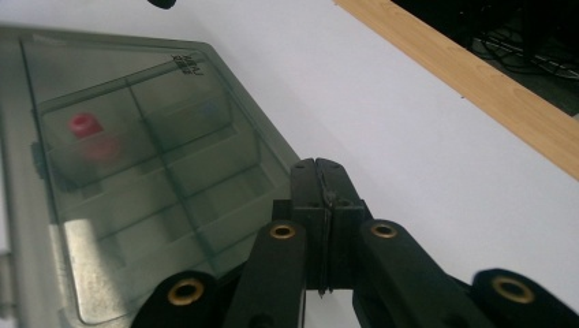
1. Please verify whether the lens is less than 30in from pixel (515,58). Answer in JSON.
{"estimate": false}
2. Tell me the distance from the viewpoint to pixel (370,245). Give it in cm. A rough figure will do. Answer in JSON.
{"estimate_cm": 7}
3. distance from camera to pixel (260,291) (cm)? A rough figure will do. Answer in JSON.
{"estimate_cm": 5}
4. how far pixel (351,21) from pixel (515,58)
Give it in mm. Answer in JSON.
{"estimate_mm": 1534}
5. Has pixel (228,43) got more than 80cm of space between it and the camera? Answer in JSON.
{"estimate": false}
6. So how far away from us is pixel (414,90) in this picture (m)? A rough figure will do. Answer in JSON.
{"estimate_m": 0.29}
